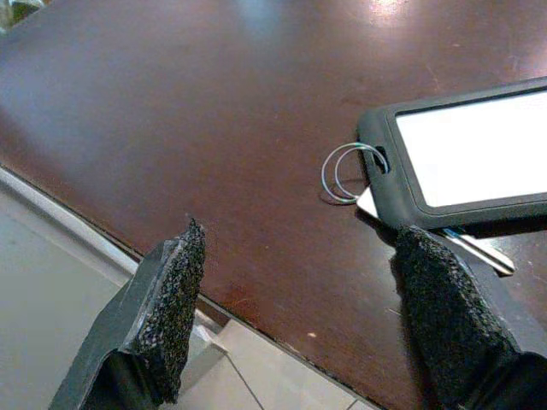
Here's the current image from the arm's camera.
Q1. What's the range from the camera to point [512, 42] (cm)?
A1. 14.8 cm

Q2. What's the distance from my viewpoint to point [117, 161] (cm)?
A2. 17.3 cm

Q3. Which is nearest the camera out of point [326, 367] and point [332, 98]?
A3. point [326, 367]

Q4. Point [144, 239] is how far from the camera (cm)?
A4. 13.7 cm

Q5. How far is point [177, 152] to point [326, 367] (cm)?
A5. 12.0 cm

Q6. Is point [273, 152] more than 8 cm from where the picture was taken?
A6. yes

